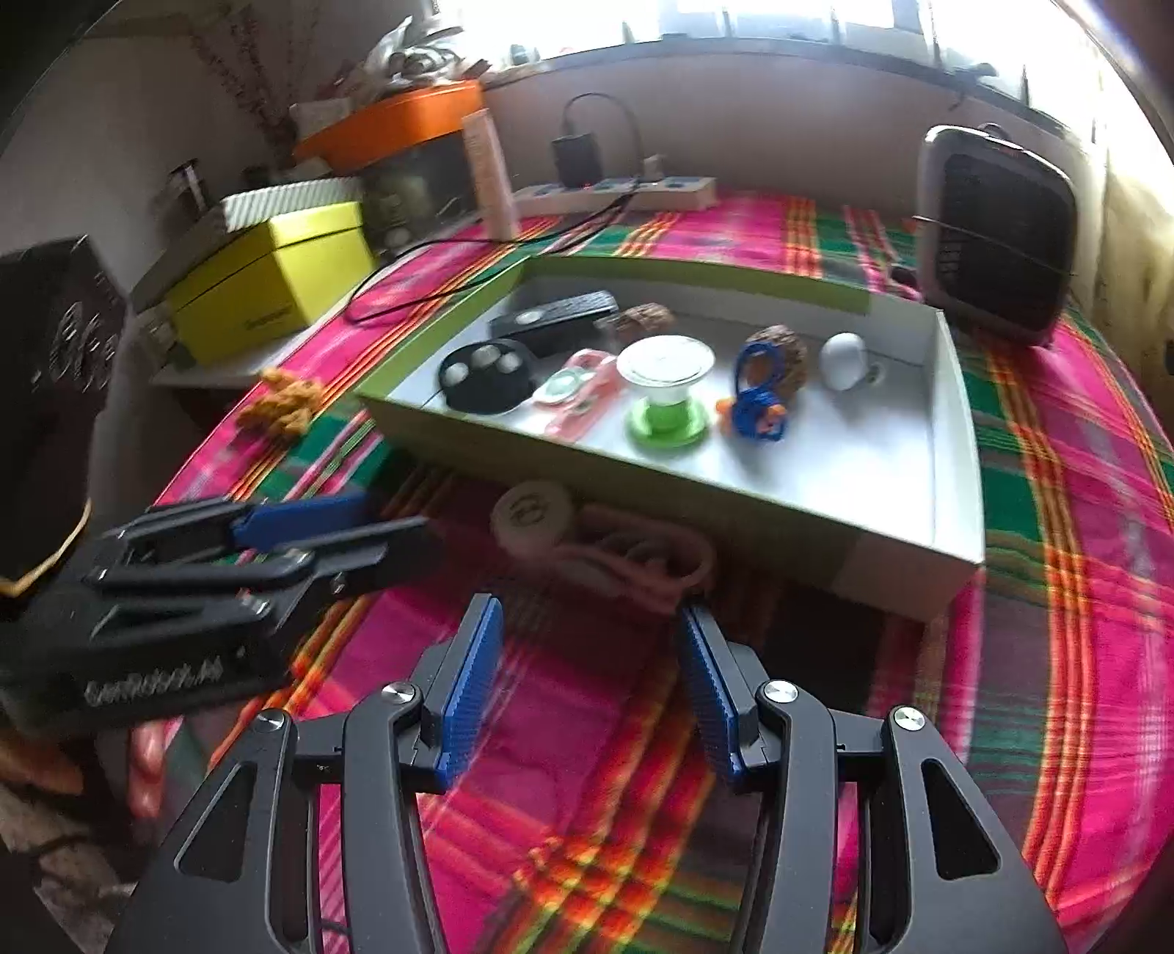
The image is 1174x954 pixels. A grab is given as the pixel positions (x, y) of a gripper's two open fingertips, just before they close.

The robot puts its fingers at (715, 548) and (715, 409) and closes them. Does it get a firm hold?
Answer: No

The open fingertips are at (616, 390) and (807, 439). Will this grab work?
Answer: Yes

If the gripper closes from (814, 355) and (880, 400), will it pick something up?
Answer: Yes

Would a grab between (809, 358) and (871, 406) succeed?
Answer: Yes

